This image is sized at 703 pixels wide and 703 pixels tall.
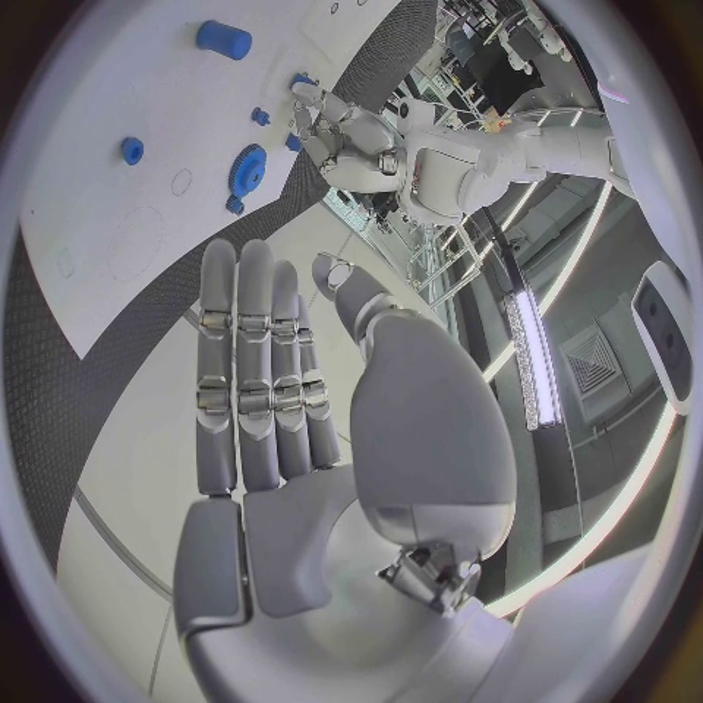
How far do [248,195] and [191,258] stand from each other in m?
0.121

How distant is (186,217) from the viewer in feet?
0.537

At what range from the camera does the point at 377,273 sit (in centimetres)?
136.1

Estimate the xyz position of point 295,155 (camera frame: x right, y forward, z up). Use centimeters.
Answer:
(-9.4, 30.0, 29.8)

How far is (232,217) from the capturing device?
26.0 cm

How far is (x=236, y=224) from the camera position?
11.58 inches

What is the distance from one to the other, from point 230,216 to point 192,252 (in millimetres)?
76

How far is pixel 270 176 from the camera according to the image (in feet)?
0.918

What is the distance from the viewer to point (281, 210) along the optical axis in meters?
0.442

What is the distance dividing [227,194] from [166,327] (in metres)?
0.198

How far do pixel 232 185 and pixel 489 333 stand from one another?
3.146 meters

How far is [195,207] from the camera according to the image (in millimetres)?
168

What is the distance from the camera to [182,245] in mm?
186

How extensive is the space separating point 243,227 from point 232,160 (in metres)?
0.163

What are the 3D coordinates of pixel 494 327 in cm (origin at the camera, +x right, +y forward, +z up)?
(212.6, 232.9, 27.4)

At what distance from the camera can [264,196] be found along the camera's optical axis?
0.314 metres

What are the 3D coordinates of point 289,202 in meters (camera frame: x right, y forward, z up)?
(-0.144, 0.453, 0.312)
